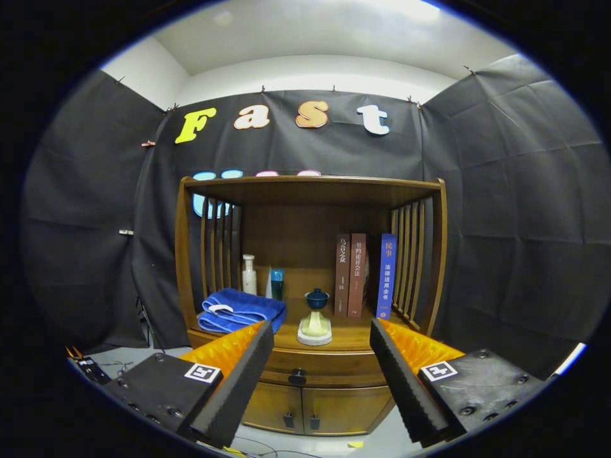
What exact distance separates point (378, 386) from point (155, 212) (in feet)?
4.70

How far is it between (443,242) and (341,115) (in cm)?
110.6

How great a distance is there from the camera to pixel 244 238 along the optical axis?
73.2 cm

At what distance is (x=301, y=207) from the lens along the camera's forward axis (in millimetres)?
712

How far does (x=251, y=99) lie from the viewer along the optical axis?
44.08 inches

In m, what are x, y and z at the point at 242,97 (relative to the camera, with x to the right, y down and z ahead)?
(-0.466, -1.052, 1.126)

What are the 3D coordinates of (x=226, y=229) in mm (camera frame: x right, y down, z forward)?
(-257, 2, 641)

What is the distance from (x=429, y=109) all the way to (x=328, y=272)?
4.373 feet

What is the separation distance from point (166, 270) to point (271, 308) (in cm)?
101.2

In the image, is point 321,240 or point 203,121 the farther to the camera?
point 203,121

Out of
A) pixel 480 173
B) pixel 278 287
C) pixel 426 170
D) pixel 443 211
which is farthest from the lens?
pixel 426 170

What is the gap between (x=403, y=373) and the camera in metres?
0.06

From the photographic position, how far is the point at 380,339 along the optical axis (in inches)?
4.29

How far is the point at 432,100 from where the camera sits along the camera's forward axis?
92.1 centimetres

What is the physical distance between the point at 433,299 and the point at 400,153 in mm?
994

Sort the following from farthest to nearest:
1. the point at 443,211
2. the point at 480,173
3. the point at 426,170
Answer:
the point at 426,170 → the point at 480,173 → the point at 443,211

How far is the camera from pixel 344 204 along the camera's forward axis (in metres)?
0.63

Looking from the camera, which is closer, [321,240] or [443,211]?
[443,211]

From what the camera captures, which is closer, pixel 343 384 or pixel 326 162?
pixel 343 384

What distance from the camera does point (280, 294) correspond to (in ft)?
1.93

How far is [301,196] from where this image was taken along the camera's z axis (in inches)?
20.85

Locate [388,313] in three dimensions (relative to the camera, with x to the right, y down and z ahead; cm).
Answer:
(21.9, 25.9, 48.4)

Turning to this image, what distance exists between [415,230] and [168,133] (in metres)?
1.64
